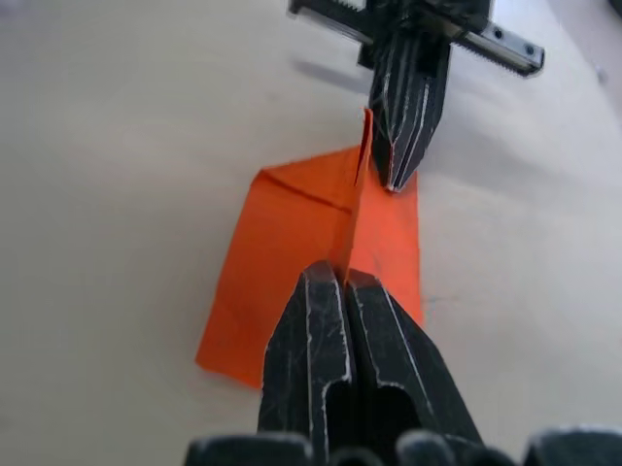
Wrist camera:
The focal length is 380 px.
the surface at (383, 345) further from lens than the surface at (461, 180)
True or false? -> False
Estimate depth: the surface at (463, 41). Answer in cm. Write numbers in words. -> Seventeen centimetres
Let me know the depth of the surface at (416, 104). Answer in cm. Write numbers in words. -> Sixteen centimetres
Which is further into the scene, the surface at (463, 326) or the surface at (420, 50)? -> The surface at (420, 50)
how far is it the surface at (463, 41) to the surface at (383, 345)
Answer in cm. Write numbers in words. -> Sixteen centimetres
